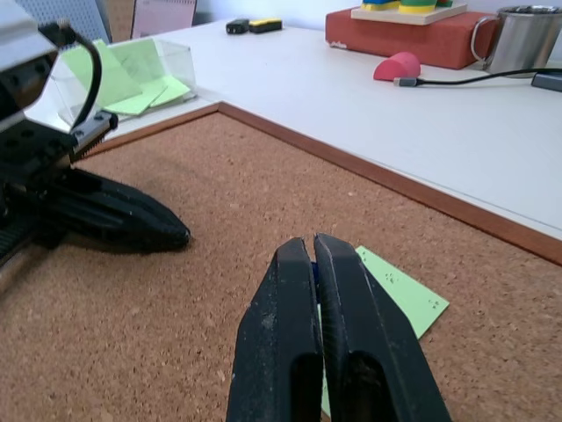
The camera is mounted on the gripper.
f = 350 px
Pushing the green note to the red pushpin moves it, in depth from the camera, farther
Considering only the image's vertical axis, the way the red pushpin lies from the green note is up.
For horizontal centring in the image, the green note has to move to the left.
